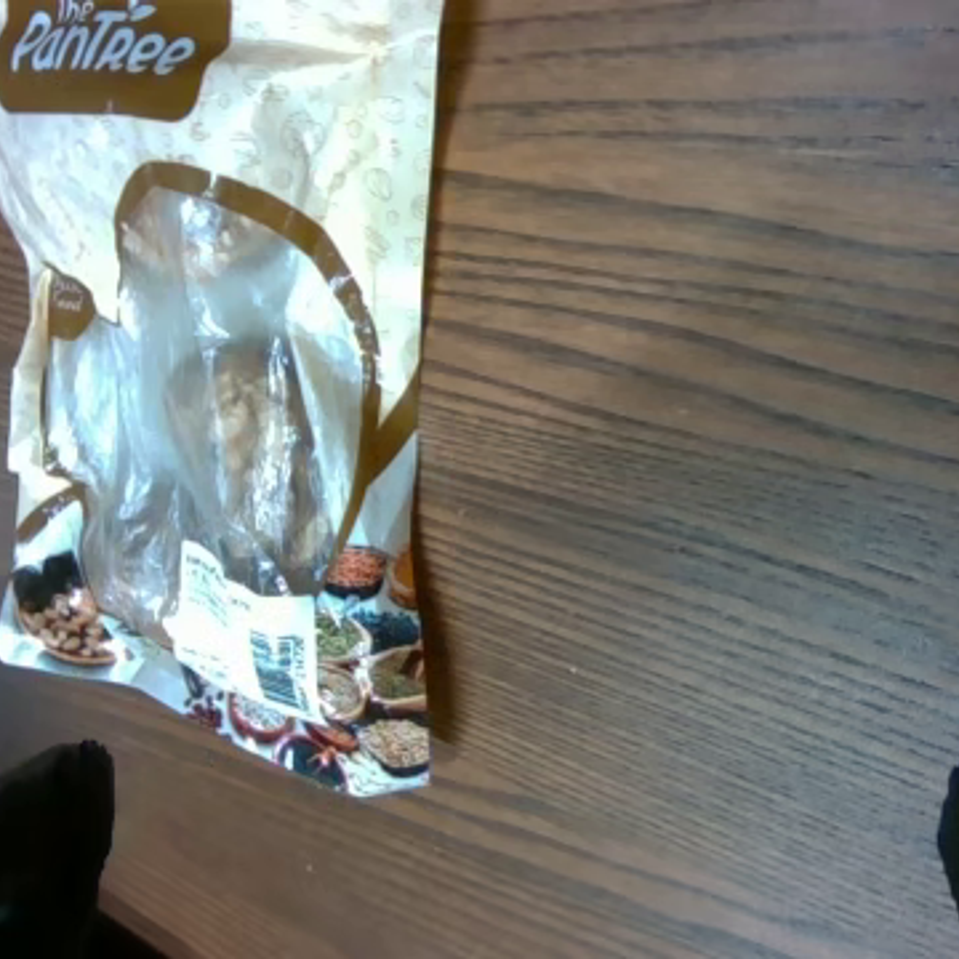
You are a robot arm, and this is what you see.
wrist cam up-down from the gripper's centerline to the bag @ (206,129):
2.5 in up
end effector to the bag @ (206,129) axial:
4.3 in
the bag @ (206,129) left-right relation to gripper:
left
